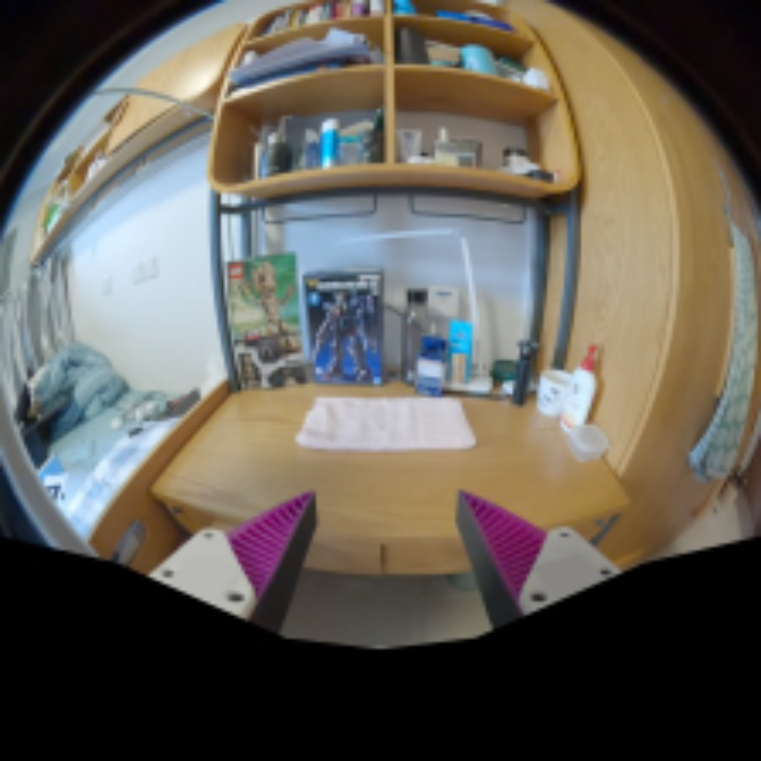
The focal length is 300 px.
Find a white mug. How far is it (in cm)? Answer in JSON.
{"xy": [552, 385], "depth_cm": 61.3}
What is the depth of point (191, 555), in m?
0.074
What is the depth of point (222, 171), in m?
0.507
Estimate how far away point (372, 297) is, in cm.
69.4
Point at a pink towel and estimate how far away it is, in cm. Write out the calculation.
Position in the image: (331, 422)
Edge pixels: (307, 424), (467, 424)
Apparent span = 467 - 307 = 160 px
True span: about 34.5 cm
Distance from the camera = focal length * true span / apparent span = 300 * 34.5 / 160 = 64.7 cm
